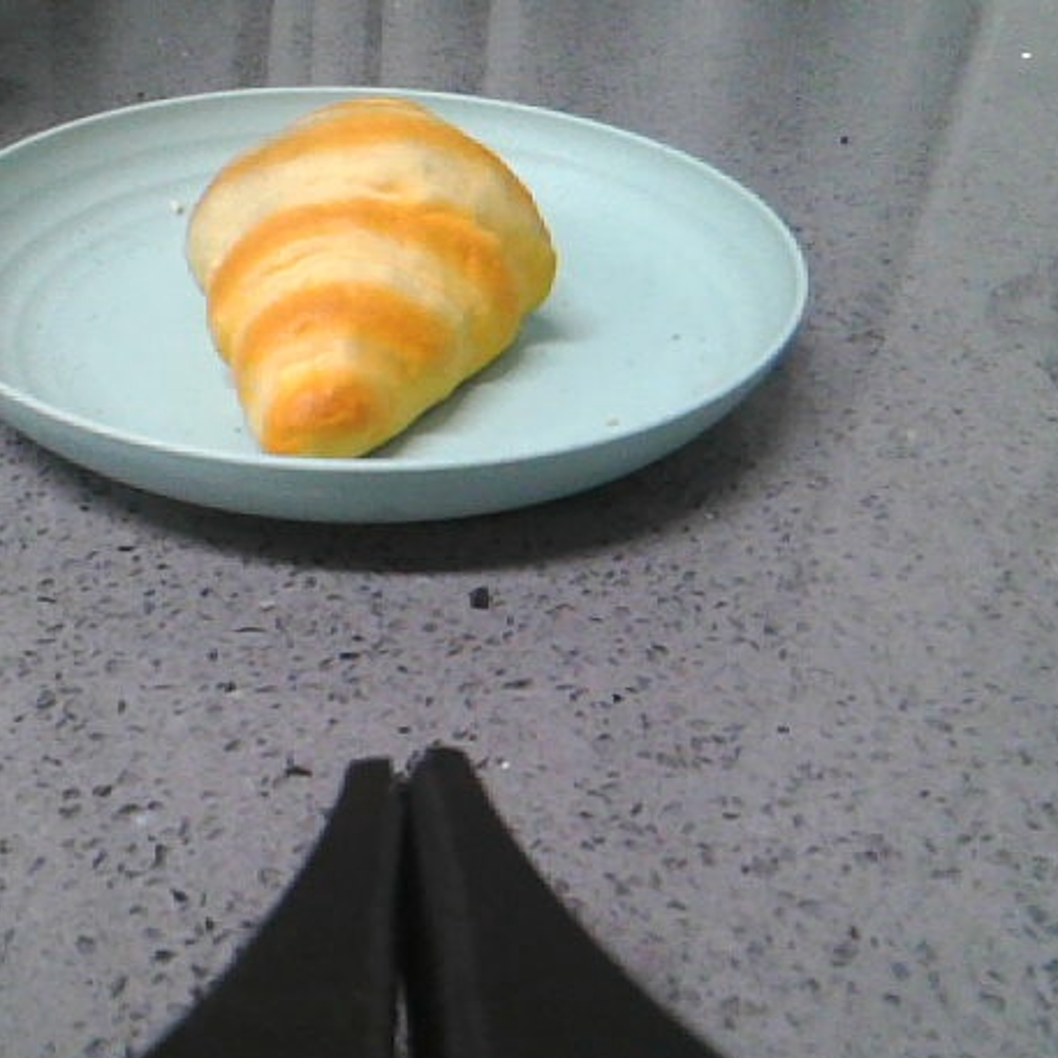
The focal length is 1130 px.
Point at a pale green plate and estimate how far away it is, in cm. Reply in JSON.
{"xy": [45, 265], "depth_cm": 28.5}
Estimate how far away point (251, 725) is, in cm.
17.7
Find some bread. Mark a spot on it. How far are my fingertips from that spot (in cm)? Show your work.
Where the fingertips would meet: pixel (423, 839), depth ≈ 11.7 cm
Bread: pixel (369, 255), depth ≈ 22.9 cm
Ahead = object depth - fingertip depth = 22.9 - 11.7 = 11.2 cm
Right of the fingertips ≈ -1.0 cm
Down from the fingertips ≈ -8.7 cm
Total distance = √(ahead² + right² + down²) = √(11.2² + (-1.0)² + (-8.7)²) = 14.2 cm
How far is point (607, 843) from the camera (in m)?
0.162
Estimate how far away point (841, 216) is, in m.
0.349
